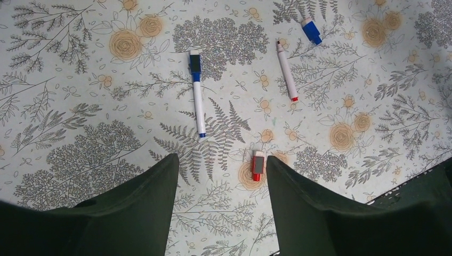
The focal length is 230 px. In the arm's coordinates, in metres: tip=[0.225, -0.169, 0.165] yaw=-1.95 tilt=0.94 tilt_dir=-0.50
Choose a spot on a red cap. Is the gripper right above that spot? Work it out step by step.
Red cap: at (258, 165)
Spot straight below the gripper: (204, 151)
Gap right in the image: about 0.071 m
Gap up in the image: about -0.018 m
Image right, in the arm's axes = (cos(yaw), sin(yaw)) = (cos(-1.95), sin(-1.95)) = (-0.370, -0.929)
Image up, in the arm's axes = (-sin(yaw), cos(yaw)) = (0.929, -0.370)
Move = gap right * image right + gap up * image up = 0.071 * (-0.370, -0.929) + (-0.018) * (0.929, -0.370) = (-0.043, -0.059) m
Target = tip + move = (0.225, -0.169) + (-0.043, -0.059) = (0.182, -0.228) m
Length of the move = sqrt((-0.043)^2 + (-0.059)^2) = 0.073 m
Lined up (within 0.02 m)? 0.073 >= 0.02, so no
